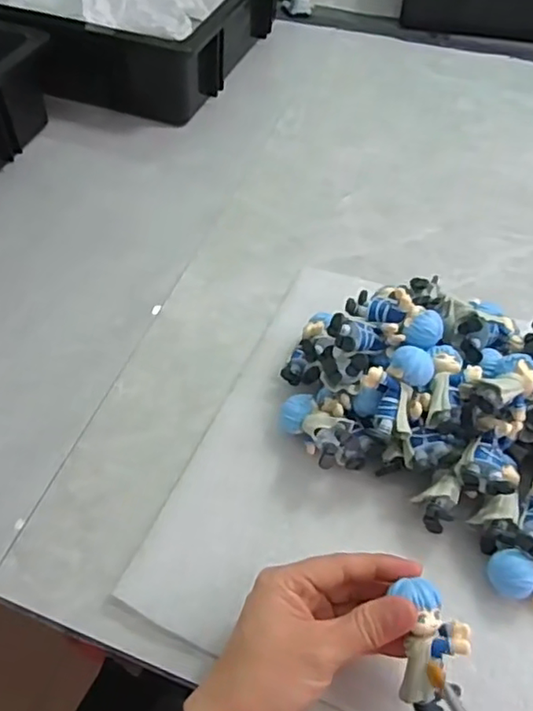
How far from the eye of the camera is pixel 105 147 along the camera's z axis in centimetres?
63.6

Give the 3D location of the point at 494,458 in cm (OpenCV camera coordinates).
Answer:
(13.6, 6.3, 35.9)

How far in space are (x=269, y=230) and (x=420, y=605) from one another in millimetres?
363

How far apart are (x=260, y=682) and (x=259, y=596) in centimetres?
4.4

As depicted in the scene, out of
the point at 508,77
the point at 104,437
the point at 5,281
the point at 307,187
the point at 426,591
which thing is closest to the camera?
the point at 426,591

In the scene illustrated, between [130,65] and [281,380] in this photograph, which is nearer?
[281,380]

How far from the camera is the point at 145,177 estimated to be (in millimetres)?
611

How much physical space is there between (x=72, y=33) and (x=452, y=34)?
1.555 feet

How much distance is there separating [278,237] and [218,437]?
217 millimetres

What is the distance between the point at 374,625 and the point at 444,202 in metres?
0.42

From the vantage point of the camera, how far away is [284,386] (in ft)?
1.43

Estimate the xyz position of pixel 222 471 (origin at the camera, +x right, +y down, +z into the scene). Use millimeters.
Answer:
(-31, 79, 396)

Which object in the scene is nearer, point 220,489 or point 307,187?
point 220,489

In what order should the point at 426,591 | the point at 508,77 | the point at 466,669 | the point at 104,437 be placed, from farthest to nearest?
the point at 508,77 → the point at 104,437 → the point at 466,669 → the point at 426,591

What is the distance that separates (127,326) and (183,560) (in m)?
0.20

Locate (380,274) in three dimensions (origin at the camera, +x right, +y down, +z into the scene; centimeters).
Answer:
(9.8, -6.9, 52.1)

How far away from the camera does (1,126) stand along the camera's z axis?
0.56 m

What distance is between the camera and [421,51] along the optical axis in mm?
746

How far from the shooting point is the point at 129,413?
0.43 meters

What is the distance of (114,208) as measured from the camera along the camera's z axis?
0.58 meters

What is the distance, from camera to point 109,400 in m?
0.43

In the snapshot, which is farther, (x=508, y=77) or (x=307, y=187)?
(x=508, y=77)

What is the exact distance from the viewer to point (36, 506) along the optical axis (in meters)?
0.38
